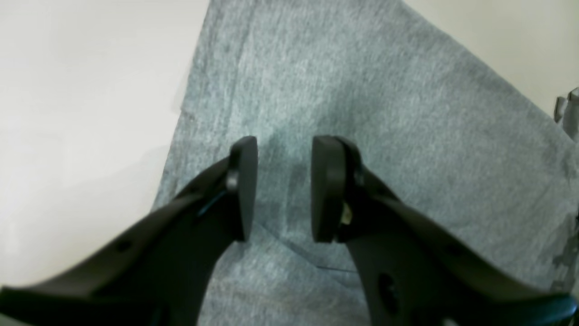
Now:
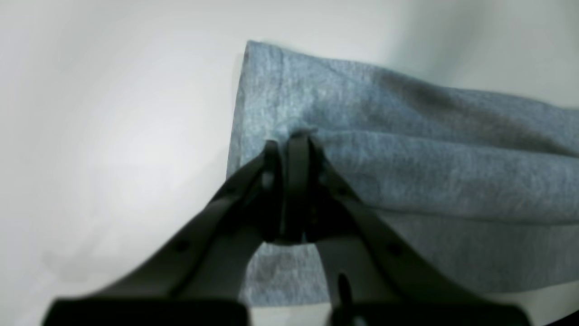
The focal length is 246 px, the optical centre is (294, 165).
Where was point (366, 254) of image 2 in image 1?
on the gripper
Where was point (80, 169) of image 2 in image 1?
out of view
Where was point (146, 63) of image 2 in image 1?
[82, 99]
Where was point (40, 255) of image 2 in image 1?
out of view
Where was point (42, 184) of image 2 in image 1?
out of view
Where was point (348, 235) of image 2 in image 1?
on the gripper
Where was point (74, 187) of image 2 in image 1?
out of view
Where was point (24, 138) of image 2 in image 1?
out of view
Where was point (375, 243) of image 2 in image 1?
on the gripper
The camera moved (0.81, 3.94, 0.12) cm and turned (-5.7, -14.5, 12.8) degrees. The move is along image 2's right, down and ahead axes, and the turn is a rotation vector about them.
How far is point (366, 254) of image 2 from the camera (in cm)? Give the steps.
Same point in image 1: it moves with the camera, so can't triangulate
Depth ≈ 6.3 cm
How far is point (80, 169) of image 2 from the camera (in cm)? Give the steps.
Same point in image 1: out of view, so can't triangulate
Depth ≈ 17.5 cm
